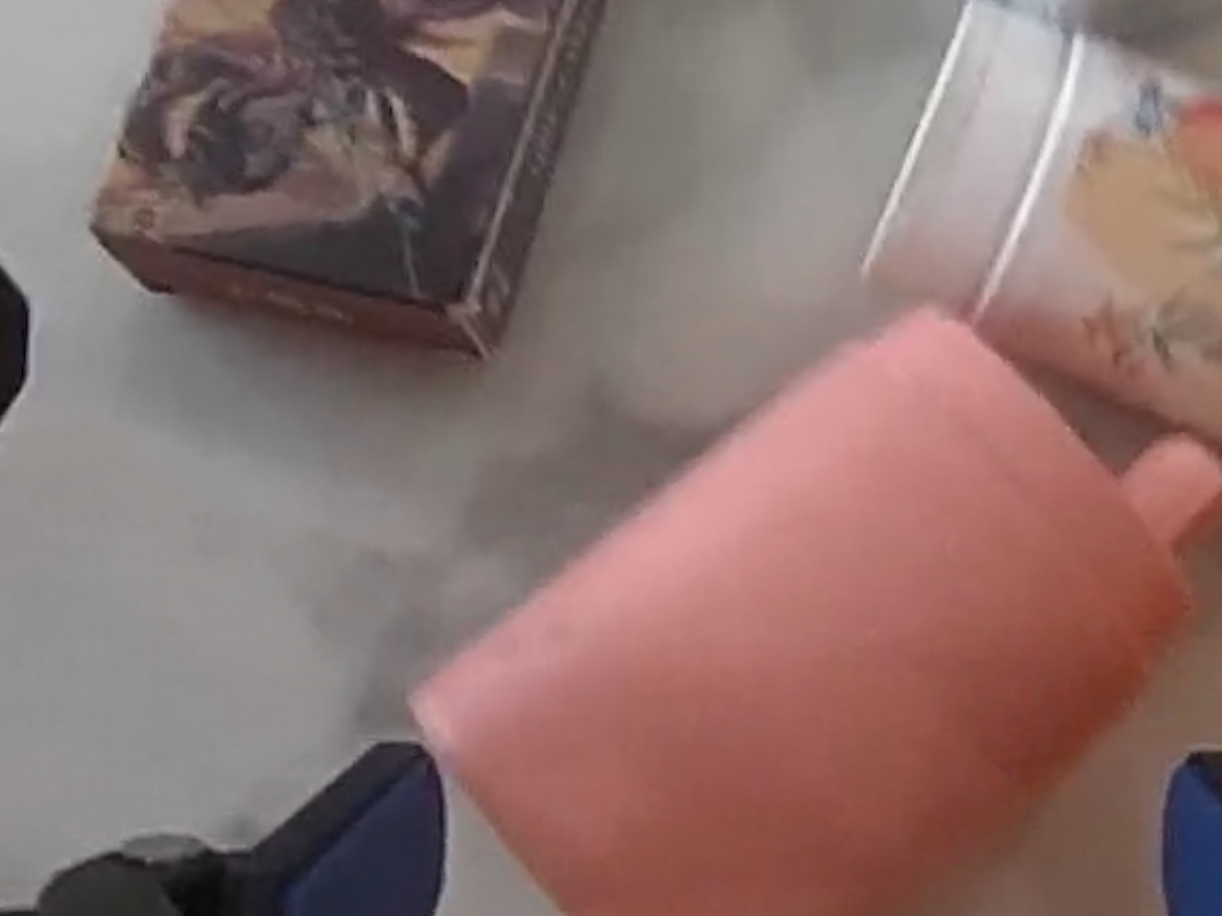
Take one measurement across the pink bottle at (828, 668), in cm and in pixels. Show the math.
Real size ≈ 6.3 cm
Edge pixels: (548, 898), (1095, 452)
Size in the image = √((1095 - 548)² + (898 - 452)²) = 706 px
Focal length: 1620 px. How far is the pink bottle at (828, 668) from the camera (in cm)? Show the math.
Distance from the camera = focal length · real size / size in the image = 1620 · 6.3 / 706 = 14.5 cm
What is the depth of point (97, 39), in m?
0.23
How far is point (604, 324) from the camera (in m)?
0.22
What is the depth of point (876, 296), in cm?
22.2
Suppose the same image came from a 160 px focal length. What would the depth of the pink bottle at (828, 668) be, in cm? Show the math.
Distance from the camera = focal length · real size / size in the image = 160 · 6.3 / 706 = 1.4 cm
